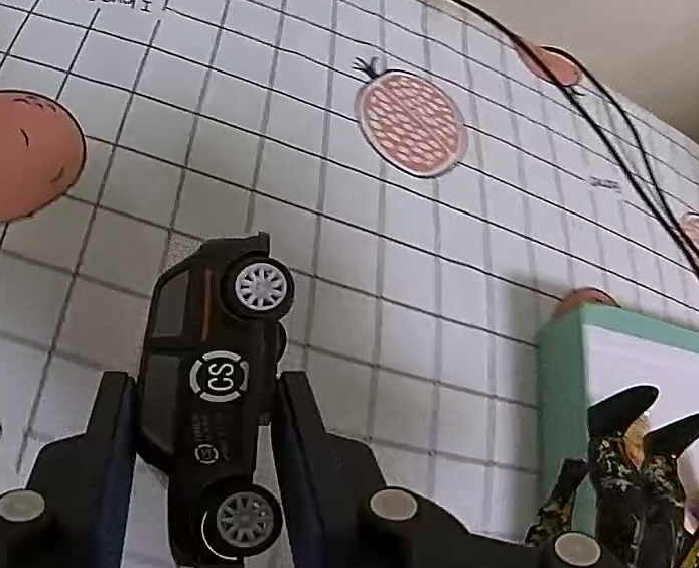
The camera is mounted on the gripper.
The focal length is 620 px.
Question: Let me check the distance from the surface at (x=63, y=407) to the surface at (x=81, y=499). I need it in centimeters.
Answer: Close to 12.2 centimeters.

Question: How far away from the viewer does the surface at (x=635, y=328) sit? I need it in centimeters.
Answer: That's 29.5 centimeters.

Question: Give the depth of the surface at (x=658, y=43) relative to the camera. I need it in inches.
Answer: The surface at (x=658, y=43) sits about 16.0 inches away.

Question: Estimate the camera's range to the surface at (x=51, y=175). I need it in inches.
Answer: Depth: 8.3 inches.

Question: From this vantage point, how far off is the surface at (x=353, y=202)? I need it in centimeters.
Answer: Approximately 27.8 centimeters.

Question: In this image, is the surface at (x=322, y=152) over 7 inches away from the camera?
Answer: yes

